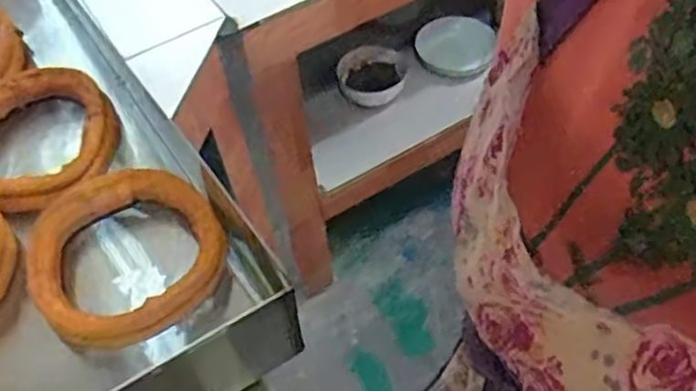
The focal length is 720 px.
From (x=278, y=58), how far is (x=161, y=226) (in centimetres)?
49.3

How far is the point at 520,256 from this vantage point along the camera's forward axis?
23.8 centimetres

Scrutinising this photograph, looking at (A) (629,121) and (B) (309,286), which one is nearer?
(A) (629,121)

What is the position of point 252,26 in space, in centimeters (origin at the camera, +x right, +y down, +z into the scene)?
(-13.5, -24.0, 102.2)

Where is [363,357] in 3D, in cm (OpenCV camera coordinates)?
(3.1, 33.8, 150.3)

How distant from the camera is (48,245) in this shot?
2.072 feet

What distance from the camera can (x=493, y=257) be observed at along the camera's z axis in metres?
0.265

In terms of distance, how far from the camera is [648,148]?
0.790 feet

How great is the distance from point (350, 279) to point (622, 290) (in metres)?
1.425

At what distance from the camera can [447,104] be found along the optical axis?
4.923 feet

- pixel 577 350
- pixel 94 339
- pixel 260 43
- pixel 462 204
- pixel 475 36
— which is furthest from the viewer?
pixel 475 36

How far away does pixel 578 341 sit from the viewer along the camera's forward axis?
27.0 cm

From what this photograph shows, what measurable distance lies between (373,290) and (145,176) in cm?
99.5

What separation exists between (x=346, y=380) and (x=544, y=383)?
4.038 ft

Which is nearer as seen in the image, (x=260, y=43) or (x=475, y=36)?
(x=260, y=43)

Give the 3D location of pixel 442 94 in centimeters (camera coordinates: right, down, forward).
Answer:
(19.7, -21.0, 150.0)

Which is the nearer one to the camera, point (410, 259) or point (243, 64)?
point (243, 64)

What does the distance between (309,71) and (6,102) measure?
30.98 inches

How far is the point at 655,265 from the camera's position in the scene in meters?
0.249

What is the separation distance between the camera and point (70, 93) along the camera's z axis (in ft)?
2.566

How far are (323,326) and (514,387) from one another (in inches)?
50.25

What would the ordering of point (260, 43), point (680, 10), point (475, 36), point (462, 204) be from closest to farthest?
point (680, 10)
point (462, 204)
point (260, 43)
point (475, 36)

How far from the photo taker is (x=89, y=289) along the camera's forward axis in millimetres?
677
